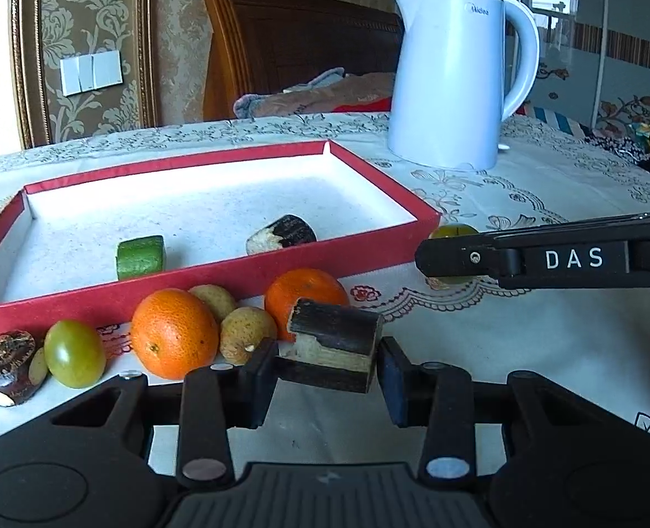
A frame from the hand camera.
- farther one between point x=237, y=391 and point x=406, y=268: Point x=406, y=268
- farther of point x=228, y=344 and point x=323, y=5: Point x=323, y=5
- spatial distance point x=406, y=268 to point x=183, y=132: 459 mm
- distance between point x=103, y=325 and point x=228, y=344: 79 mm
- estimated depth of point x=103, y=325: 206 mm
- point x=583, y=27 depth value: 2568 mm
